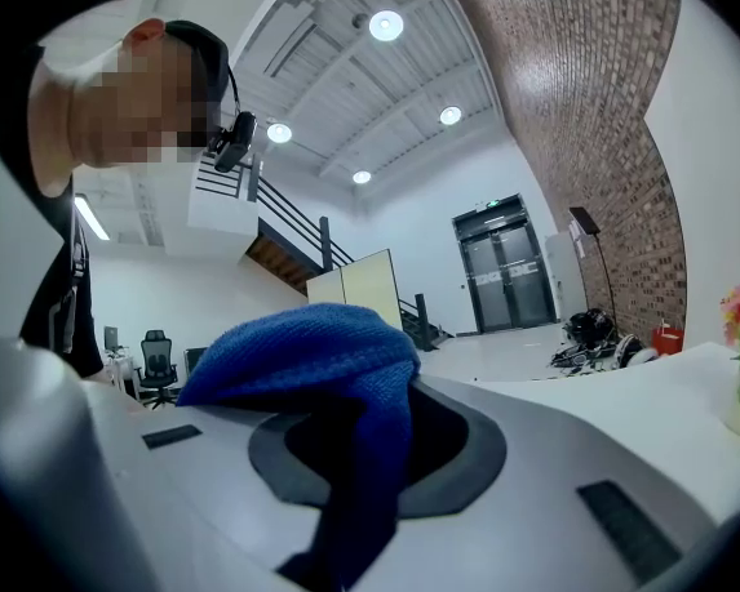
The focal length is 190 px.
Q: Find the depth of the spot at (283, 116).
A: Maybe 356.4 centimetres.
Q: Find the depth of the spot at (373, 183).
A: Maybe 638.9 centimetres.
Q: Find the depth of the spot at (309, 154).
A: Maybe 499.1 centimetres.
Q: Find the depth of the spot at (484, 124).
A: Maybe 369.6 centimetres.
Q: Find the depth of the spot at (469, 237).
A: Maybe 468.1 centimetres.
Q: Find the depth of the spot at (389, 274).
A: Maybe 240.4 centimetres.
